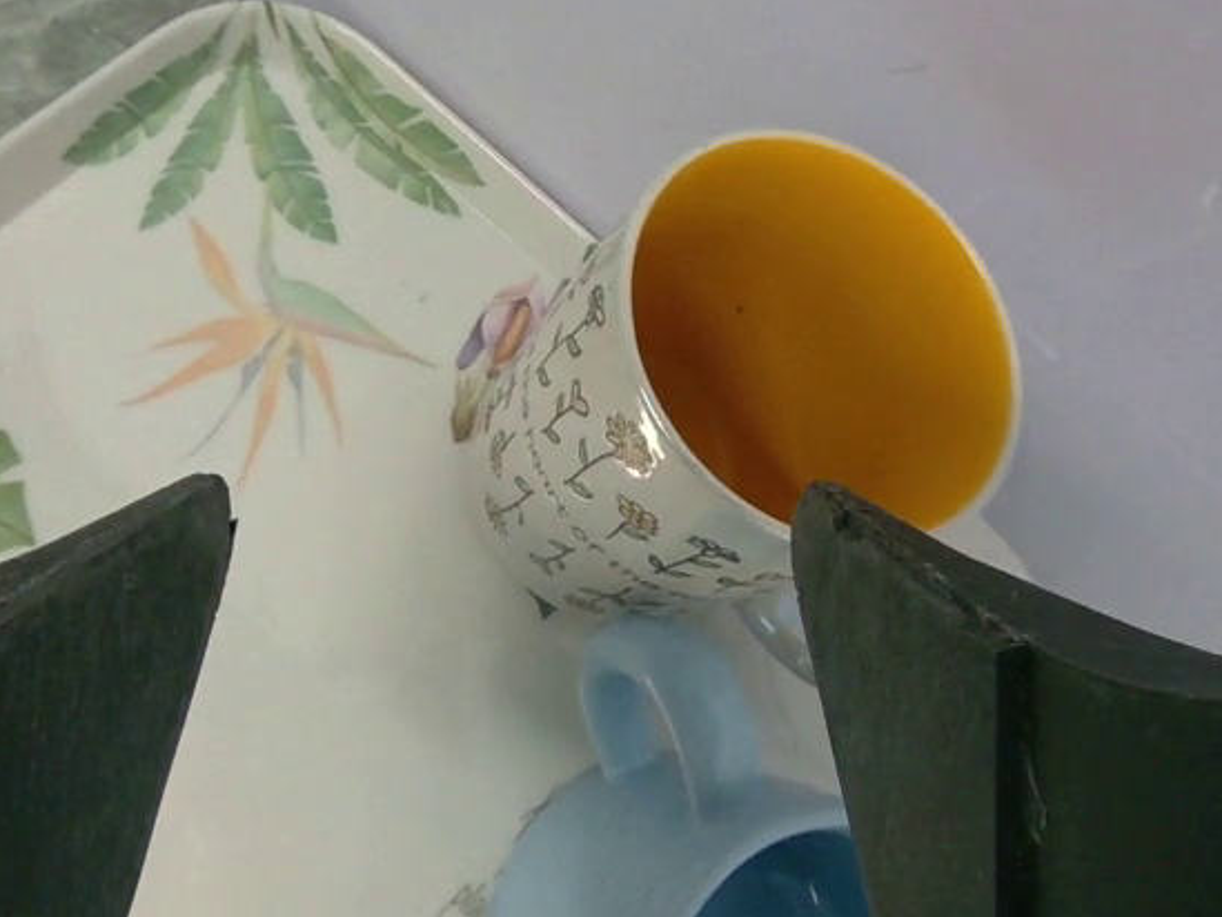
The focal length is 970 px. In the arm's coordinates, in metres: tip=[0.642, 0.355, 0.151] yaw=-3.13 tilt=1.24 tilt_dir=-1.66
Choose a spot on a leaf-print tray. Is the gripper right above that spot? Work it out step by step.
Leaf-print tray: pixel (172, 297)
Where the gripper would land: (401, 604)
Error right in the picture: about -0.069 m
Error up in the picture: about 0.082 m
Picture right, in the arm's axes = (cos(yaw), sin(yaw)) = (cos(-3.13), sin(-3.13)) = (-1.000, -0.012)
Picture up, in the arm's axes = (-sin(yaw), cos(yaw)) = (0.012, -1.000)
Move = error right * picture right + error up * picture up = -0.069 * (-1.000, -0.012) + 0.082 * (0.012, -1.000) = (0.070, -0.081) m
New position = tip + move = (0.642, 0.355) + (0.070, -0.081) = (0.712, 0.274) m
Distance to move = sqrt(0.070^2 + (-0.081)^2) = 0.107 m
Lined up (within 0.02 m)? 0.107 >= 0.02, so no
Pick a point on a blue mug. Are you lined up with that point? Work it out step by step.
Blue mug: pixel (677, 835)
Where the gripper would land: (401, 604)
Error right in the picture: about 0.054 m
Error up in the picture: about -0.054 m
Picture right, in the arm's axes = (cos(yaw), sin(yaw)) = (cos(-3.13), sin(-3.13)) = (-1.000, -0.012)
Picture up, in the arm's axes = (-sin(yaw), cos(yaw)) = (0.012, -1.000)
Move = error right * picture right + error up * picture up = 0.054 * (-1.000, -0.012) + (-0.054) * (0.012, -1.000) = (-0.055, 0.053) m
New position = tip + move = (0.642, 0.355) + (-0.055, 0.053) = (0.587, 0.408) m
Distance to move = sqrt((-0.055)^2 + 0.053^2) = 0.076 m
Lined up (within 0.02 m)? 0.076 >= 0.02, so no
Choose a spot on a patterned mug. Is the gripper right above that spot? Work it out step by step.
Patterned mug: pixel (762, 352)
Where the gripper would land: (401, 604)
Error right in the picture: about 0.079 m
Error up in the picture: about 0.058 m
Picture right, in the arm's axes = (cos(yaw), sin(yaw)) = (cos(-3.13), sin(-3.13)) = (-1.000, -0.012)
Picture up, in the arm's axes = (-sin(yaw), cos(yaw)) = (0.012, -1.000)
Move = error right * picture right + error up * picture up = 0.079 * (-1.000, -0.012) + 0.058 * (0.012, -1.000) = (-0.078, -0.059) m
New position = tip + move = (0.642, 0.355) + (-0.078, -0.059) = (0.564, 0.296) m
Distance to move = sqrt((-0.078)^2 + (-0.059)^2) = 0.098 m
Lined up (within 0.02 m)? 0.098 >= 0.02, so no
